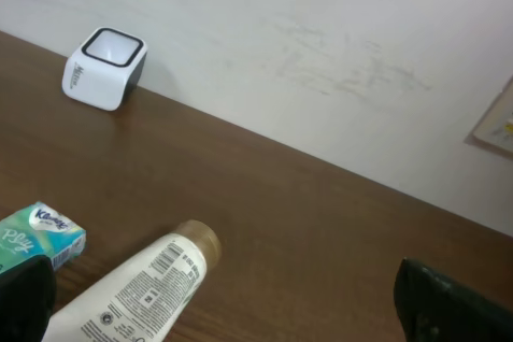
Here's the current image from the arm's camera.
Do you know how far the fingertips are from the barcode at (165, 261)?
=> 17.8 cm
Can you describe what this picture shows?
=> A dark brown wooden surface against a pale, scuffed wall holds a white boxy device, a small printed packet and a white container with printed labelling, with dark gripper tips at the bottom edges.
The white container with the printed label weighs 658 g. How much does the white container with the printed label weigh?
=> 658 g
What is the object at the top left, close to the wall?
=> It is a small white boxy device with a dark-bordered square panel on top.
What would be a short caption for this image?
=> Small items on a brown tabletop
